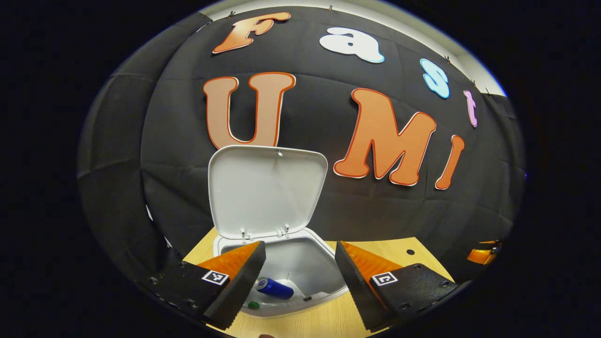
- From the camera, how far is the spot at pixel x=286, y=240? Tell me briefly.
- About 32.2 centimetres.
- From the camera, how far is the spot at pixel x=233, y=101? Tell me briefly.
- About 40.3 centimetres.
- From the camera, how far is the spot at pixel x=358, y=184? Tell me briefly.
- About 50.4 centimetres.
- From the camera, how far is the spot at pixel x=181, y=157? Tell me briefly.
- About 45.4 centimetres.
